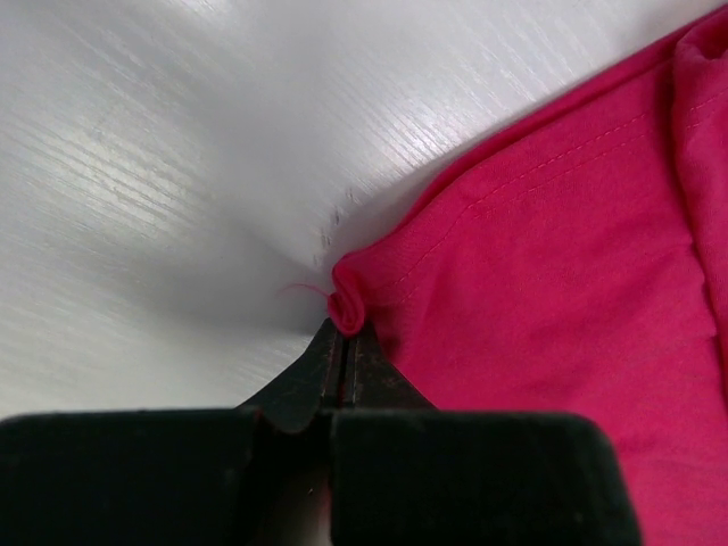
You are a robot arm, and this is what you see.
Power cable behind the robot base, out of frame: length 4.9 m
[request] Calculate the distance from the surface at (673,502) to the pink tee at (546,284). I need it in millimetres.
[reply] 190 millimeters
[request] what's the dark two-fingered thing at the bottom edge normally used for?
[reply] gripping and picking things up
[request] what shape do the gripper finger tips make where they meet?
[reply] a pointed, triangular tip
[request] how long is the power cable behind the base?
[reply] The power cable behind the base is 4.9 m long.
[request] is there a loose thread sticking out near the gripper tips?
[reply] yes, there is
